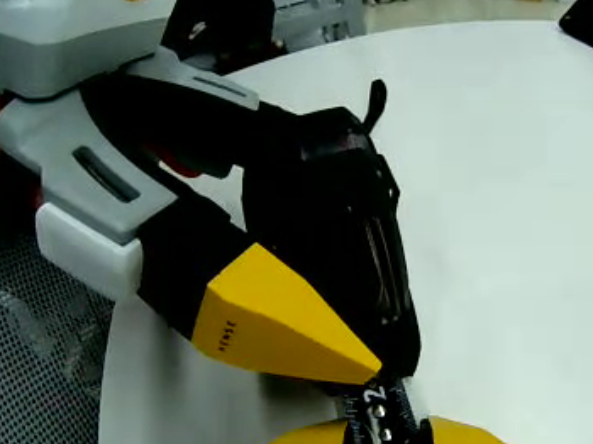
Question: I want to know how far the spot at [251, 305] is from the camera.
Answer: ~87 mm

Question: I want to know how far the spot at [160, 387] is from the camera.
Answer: ~160 mm

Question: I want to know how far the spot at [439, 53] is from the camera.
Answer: ~324 mm

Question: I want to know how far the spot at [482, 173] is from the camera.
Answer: ~183 mm

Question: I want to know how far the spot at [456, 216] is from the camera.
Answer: ~169 mm

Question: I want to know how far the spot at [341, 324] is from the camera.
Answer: ~98 mm

